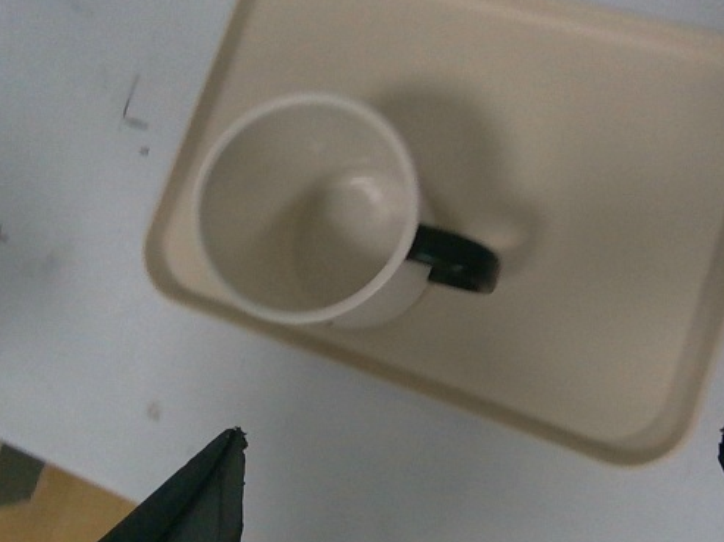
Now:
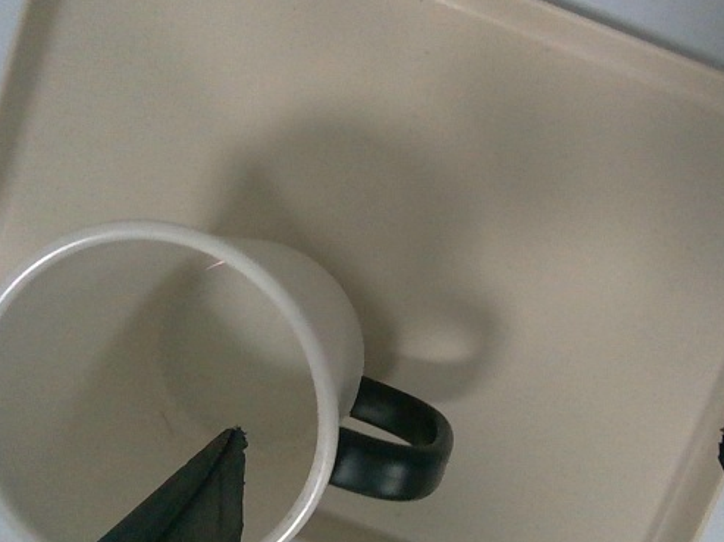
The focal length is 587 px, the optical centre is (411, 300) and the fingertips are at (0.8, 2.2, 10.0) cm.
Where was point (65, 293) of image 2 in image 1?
[253, 154]
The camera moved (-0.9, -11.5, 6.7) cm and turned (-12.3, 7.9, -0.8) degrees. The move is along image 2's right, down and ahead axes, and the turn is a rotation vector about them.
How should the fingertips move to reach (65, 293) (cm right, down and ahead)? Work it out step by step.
Same point in image 1: (253, 154)
Lens distortion: small
With the camera's turn undone = (253, 154) rotated by (12.3, -7.9, 0.8) degrees = (147, -5)
Parallax in y = -5 - 293 = -298 px
Pixels from centre = -5 - 300 = -305 px
Depth = (focal length * move down - pixels from centre * move ahead) / parallax = (587 * (-11.5) - (-305) * 6.7) / (-298) = (-6750.5 - (-2043.5)) / (-298) = -4707 / (-298) = 15.8 cm
Right of the camera = (x - centre x) * depth / focal length = (65 - 411) * 15.8 / 587 = -9.3 cm
Down from the camera = (y - centre y) * depth / focal length = (293 - 300) * 15.8 / 587 = -0.2 cm
Offset = (right, down, depth) - fingertips = (-9.3, -0.2, 15.8) - (0.8, 2.2, 10.0) = (-10.1, -2.4, 5.8) cm
If I closed now, would that point be between the fingertips? no
